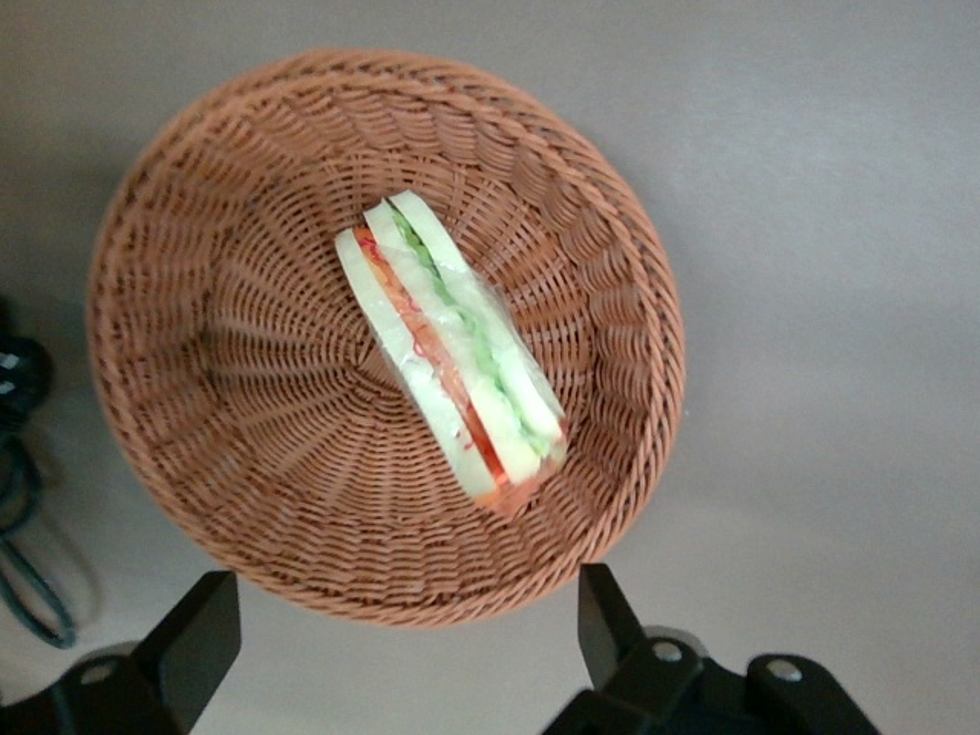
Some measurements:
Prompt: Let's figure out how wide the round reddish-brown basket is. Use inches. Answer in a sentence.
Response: In reality, the round reddish-brown basket is 11.3 in wide.

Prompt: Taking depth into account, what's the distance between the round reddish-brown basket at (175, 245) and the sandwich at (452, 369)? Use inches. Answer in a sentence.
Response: Measured point to point, the round reddish-brown basket and the sandwich are 6.3 in apart.

